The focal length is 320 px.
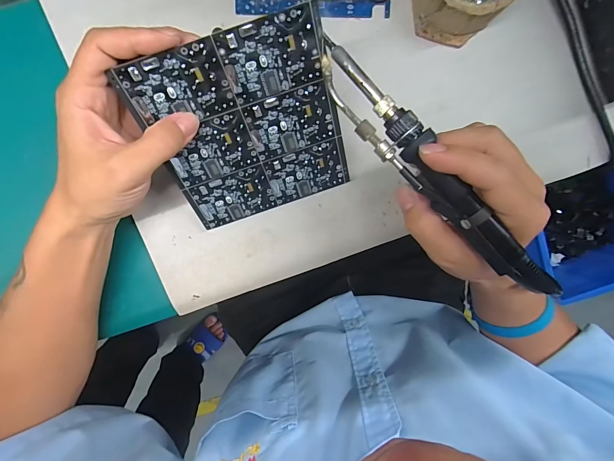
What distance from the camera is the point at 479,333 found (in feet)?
1.204

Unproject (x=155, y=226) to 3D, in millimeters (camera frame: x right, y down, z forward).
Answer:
(-140, -4, 300)

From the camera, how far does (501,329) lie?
0.320m

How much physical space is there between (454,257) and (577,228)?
1.100 metres

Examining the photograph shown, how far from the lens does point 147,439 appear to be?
0.949ft

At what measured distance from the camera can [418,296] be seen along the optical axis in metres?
0.512

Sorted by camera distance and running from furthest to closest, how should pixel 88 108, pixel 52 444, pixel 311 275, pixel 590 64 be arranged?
pixel 311 275, pixel 590 64, pixel 52 444, pixel 88 108

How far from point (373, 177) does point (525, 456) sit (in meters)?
0.235

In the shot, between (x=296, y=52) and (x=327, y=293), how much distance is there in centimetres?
36.9

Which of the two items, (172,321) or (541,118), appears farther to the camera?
(172,321)

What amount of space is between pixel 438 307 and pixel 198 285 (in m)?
0.324

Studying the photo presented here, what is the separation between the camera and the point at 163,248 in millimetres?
303

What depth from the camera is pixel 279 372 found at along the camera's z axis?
0.354m

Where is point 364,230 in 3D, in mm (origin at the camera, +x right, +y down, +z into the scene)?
(55, 0, 311)

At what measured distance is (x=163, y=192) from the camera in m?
0.298

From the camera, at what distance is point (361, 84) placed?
20.0 centimetres

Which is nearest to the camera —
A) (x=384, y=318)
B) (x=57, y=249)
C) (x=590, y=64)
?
(x=57, y=249)

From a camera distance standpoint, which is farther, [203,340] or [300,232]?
[203,340]

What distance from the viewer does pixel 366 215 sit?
0.310 meters

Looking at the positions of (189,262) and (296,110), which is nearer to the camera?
(296,110)

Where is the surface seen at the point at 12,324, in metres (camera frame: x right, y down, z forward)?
(-0.222, 0.071, 0.243)

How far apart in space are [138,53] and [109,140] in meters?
0.057

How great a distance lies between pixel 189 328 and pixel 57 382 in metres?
0.872
